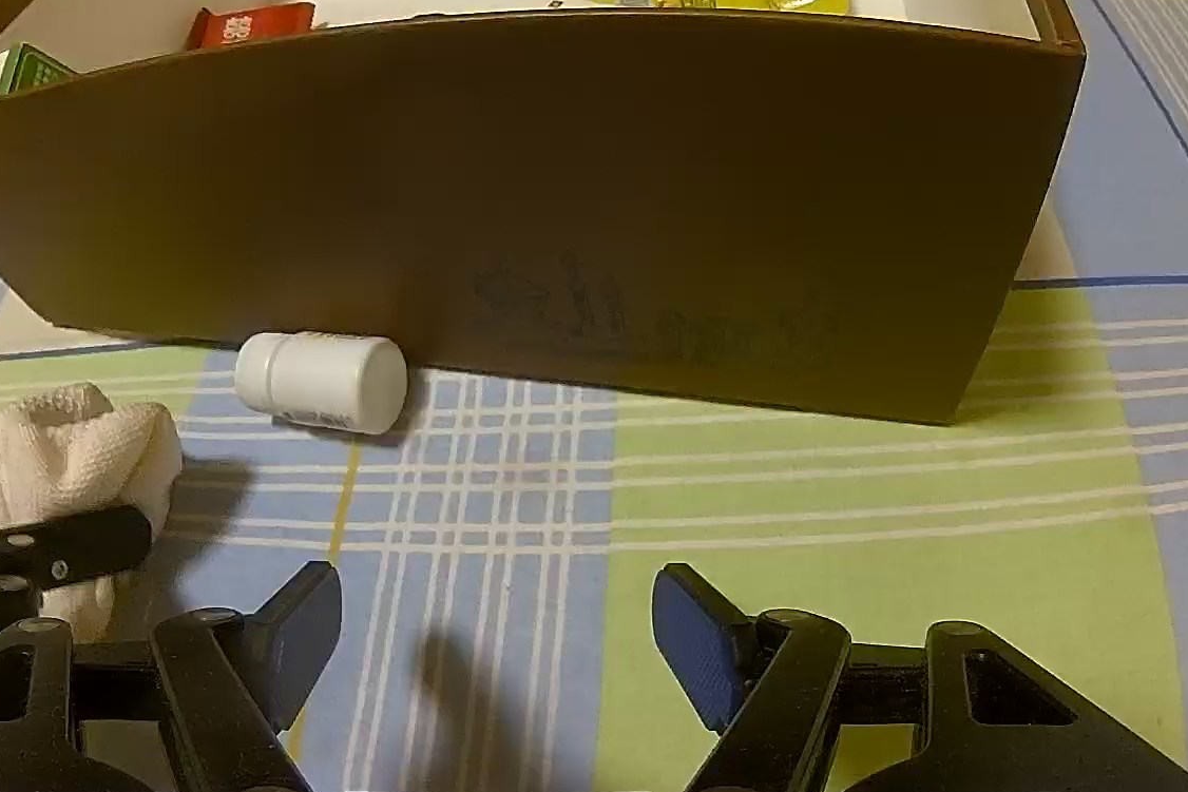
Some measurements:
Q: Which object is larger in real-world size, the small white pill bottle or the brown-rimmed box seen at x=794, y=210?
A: the brown-rimmed box
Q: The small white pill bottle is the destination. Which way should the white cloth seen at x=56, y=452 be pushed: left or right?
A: right
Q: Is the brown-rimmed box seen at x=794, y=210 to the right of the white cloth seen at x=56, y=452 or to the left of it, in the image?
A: right
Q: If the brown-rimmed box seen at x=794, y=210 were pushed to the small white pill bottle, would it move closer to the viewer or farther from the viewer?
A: farther
